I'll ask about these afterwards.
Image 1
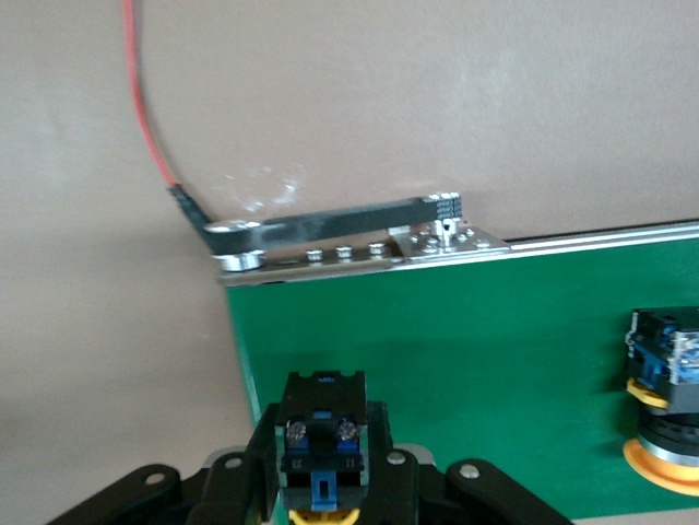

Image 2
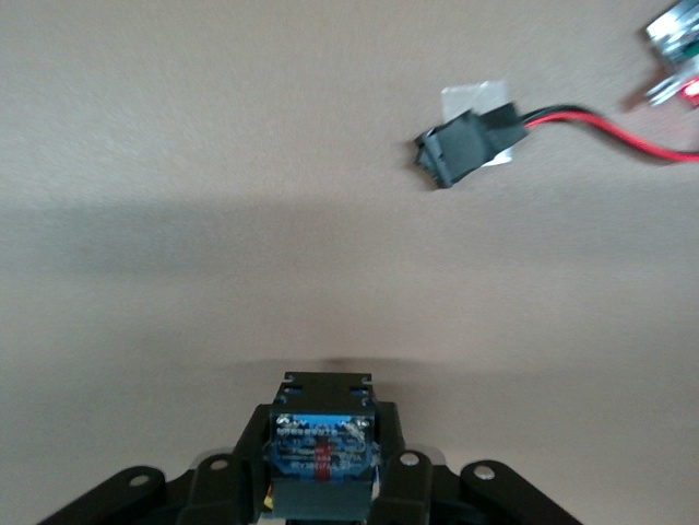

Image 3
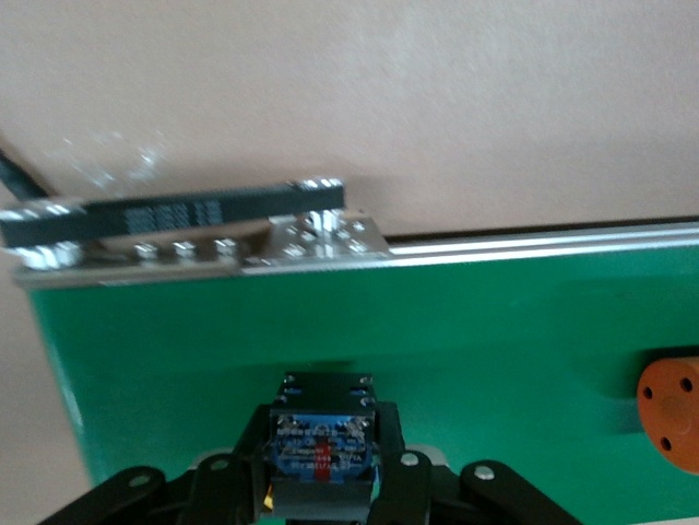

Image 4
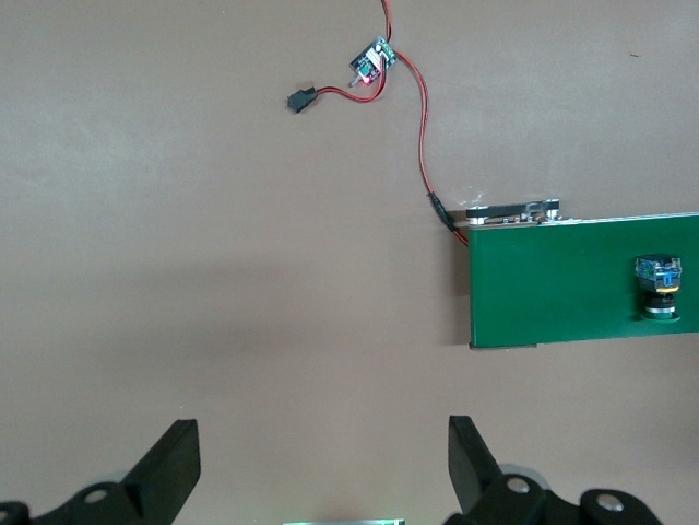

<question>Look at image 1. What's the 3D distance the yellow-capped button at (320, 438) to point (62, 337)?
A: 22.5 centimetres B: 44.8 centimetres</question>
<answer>A: 22.5 centimetres</answer>
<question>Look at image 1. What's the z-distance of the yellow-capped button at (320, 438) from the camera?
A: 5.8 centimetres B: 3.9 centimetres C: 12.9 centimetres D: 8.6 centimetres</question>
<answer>C: 12.9 centimetres</answer>
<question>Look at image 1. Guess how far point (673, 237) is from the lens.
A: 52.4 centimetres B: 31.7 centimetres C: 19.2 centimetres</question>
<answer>C: 19.2 centimetres</answer>
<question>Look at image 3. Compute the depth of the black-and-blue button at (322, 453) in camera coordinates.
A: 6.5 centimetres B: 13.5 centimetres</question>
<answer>B: 13.5 centimetres</answer>
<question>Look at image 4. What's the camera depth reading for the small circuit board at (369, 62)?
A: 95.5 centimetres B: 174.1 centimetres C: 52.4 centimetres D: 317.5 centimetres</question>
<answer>C: 52.4 centimetres</answer>
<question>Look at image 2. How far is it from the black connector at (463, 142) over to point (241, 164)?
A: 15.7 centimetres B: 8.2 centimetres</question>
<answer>B: 8.2 centimetres</answer>
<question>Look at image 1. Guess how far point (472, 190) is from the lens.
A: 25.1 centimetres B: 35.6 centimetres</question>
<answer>A: 25.1 centimetres</answer>
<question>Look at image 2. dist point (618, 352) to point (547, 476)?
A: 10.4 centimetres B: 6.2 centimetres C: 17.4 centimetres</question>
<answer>B: 6.2 centimetres</answer>
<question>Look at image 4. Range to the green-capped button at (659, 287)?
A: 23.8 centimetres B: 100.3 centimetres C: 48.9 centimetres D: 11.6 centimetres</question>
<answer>C: 48.9 centimetres</answer>
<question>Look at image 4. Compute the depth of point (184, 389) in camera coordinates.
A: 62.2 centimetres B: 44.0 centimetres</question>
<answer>A: 62.2 centimetres</answer>
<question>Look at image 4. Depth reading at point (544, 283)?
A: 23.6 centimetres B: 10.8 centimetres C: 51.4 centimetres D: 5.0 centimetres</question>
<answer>C: 51.4 centimetres</answer>
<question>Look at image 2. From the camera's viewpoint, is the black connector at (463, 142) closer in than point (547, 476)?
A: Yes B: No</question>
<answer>A: Yes</answer>
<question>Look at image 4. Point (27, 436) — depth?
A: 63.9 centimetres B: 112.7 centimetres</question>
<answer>A: 63.9 centimetres</answer>
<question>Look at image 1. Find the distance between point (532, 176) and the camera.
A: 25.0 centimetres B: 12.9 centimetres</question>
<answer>A: 25.0 centimetres</answer>
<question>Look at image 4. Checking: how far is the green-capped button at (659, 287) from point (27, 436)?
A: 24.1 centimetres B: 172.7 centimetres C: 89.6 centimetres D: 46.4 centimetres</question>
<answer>C: 89.6 centimetres</answer>
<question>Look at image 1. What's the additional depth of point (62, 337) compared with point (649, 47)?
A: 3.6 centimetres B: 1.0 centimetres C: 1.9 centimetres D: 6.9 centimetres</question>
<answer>A: 3.6 centimetres</answer>
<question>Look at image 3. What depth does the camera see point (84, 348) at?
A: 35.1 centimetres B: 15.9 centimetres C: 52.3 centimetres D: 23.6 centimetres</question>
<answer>B: 15.9 centimetres</answer>
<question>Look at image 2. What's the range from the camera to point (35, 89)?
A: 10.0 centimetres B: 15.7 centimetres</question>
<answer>B: 15.7 centimetres</answer>
